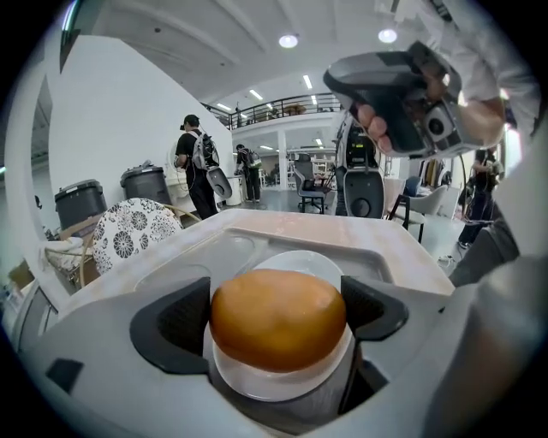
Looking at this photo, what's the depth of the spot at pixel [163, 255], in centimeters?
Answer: 22 cm
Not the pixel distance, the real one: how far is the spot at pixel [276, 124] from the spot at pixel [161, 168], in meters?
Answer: 4.30 m
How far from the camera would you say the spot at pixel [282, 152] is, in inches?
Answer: 177 in
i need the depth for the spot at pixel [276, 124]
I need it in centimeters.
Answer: 416 cm
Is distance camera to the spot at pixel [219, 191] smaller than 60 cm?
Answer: no
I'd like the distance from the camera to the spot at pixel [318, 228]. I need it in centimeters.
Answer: 31 cm
